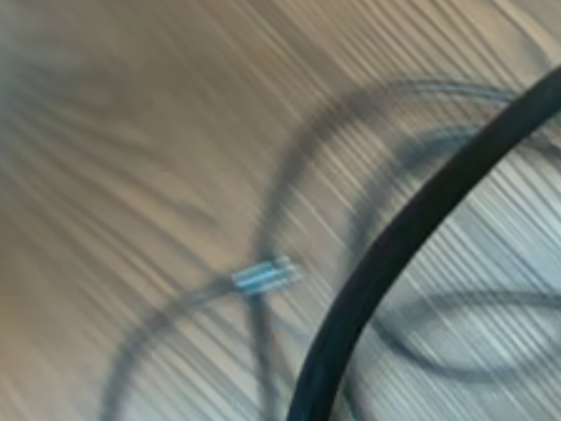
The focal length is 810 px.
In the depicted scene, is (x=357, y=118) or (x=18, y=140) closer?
(x=357, y=118)

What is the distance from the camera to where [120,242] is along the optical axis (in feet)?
1.344

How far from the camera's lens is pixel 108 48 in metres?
0.428

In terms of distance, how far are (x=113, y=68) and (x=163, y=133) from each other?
0.049 meters

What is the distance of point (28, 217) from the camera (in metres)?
0.434

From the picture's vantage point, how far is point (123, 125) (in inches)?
16.45

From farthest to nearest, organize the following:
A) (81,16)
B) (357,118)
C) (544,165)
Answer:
1. (81,16)
2. (357,118)
3. (544,165)

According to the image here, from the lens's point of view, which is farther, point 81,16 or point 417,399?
point 81,16

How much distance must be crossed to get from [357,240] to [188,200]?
0.089 m

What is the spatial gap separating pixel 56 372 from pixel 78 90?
14.7 cm

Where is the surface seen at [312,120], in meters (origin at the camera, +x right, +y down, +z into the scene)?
(0.015, -0.042, 0.377)

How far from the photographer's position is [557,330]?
323 mm

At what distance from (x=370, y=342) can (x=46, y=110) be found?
0.217 metres

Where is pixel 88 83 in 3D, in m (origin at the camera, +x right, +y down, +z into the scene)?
(-0.100, -0.067, 0.430)

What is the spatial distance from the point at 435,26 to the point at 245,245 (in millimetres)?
132

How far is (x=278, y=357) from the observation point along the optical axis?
0.369 m

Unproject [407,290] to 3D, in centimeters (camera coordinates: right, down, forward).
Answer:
(5.5, 3.4, 34.9)

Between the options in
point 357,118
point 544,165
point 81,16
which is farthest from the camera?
point 81,16

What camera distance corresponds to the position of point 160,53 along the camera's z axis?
1.360 feet

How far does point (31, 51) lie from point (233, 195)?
0.152 metres

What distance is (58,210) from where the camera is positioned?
0.427m

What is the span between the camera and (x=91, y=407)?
0.404 metres

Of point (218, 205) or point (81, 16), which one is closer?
point (218, 205)
